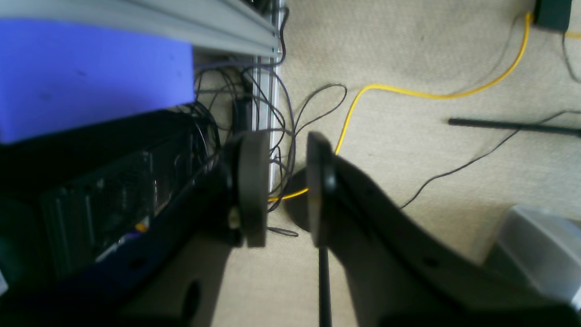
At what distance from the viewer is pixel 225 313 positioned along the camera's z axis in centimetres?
104.1

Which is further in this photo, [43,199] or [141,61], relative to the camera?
[43,199]

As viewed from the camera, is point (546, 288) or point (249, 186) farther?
point (546, 288)

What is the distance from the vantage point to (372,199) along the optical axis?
0.258 feet

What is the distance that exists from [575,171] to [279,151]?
2.639 feet

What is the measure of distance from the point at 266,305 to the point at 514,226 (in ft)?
2.726

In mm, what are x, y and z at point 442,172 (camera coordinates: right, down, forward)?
(424, 24, 766)

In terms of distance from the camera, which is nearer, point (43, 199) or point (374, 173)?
point (43, 199)

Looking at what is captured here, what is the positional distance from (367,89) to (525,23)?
0.374m

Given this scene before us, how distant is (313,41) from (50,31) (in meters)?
0.655

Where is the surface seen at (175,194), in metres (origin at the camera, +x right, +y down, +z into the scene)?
(-0.287, 0.077, 0.669)

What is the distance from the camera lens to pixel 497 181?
29.92 inches

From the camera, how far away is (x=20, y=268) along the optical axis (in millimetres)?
375

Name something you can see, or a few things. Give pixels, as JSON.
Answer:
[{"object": "yellow cable", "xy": [414, 93]}]

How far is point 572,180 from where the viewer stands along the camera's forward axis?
0.741 metres

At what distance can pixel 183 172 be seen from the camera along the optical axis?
27.02 inches

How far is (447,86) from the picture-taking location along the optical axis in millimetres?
689

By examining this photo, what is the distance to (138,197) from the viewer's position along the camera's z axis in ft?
1.697
